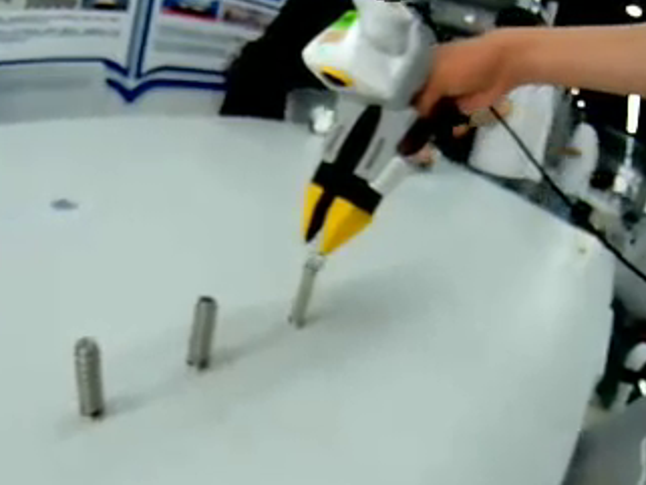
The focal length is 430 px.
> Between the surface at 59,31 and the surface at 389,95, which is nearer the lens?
surface at 389,95
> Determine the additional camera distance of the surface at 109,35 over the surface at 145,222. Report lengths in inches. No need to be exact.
53
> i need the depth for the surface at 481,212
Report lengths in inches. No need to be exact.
42
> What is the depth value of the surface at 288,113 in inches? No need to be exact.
61
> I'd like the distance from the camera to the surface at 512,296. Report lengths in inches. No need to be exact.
24
